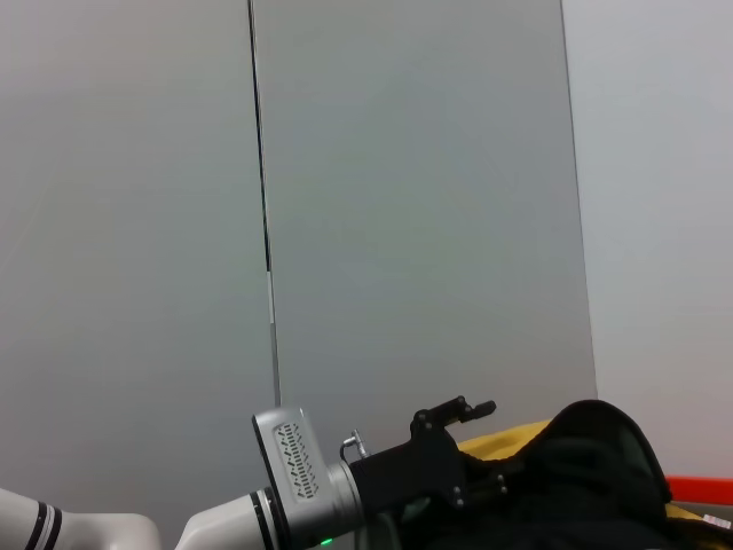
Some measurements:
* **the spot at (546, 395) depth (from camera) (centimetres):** 90
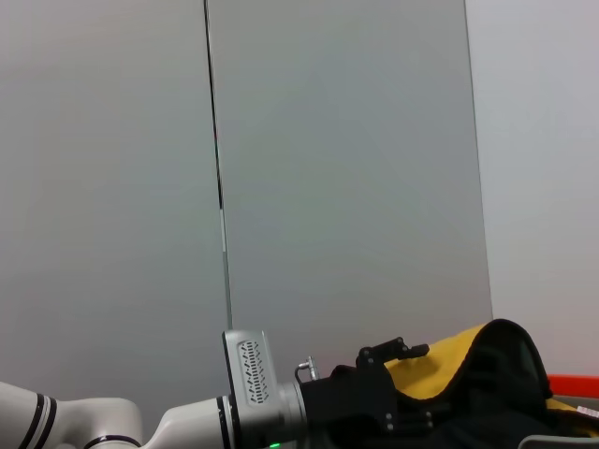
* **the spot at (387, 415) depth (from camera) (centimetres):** 48
